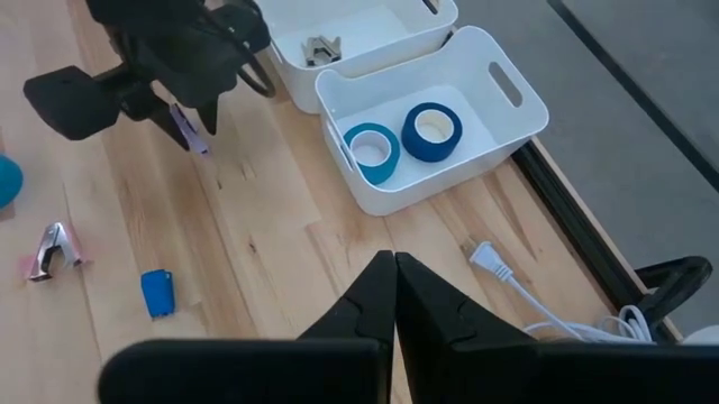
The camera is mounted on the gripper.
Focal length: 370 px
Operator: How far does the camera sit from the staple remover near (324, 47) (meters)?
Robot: around 0.422 meters
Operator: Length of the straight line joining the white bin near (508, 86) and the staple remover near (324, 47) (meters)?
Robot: around 0.212 meters
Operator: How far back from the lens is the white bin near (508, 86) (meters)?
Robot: around 0.397 meters
